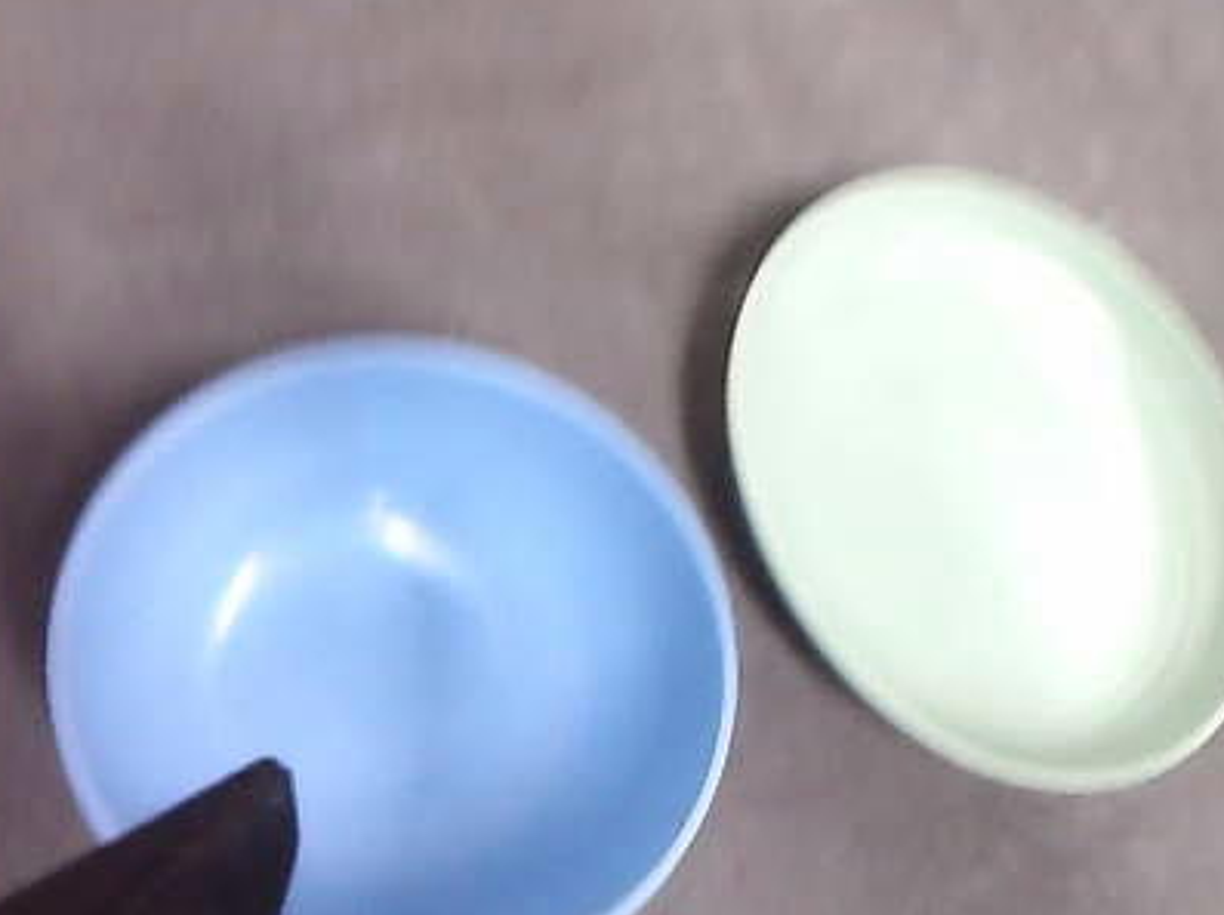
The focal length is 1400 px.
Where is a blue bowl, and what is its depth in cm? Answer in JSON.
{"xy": [396, 568], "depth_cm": 33.7}
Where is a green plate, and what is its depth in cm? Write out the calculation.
Position in the image: (997, 469)
Edges: (803, 216), (1198, 743)
Span in the image = √((1198 - 803)² + (743 - 216)²) = 659 px
Actual span ≈ 19.7 cm
Distance = focal length × actual span / span in the image = 1400 × 19.7 / 659 = 41.9 cm
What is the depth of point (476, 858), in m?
0.315
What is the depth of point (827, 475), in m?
0.406
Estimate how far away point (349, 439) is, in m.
0.320
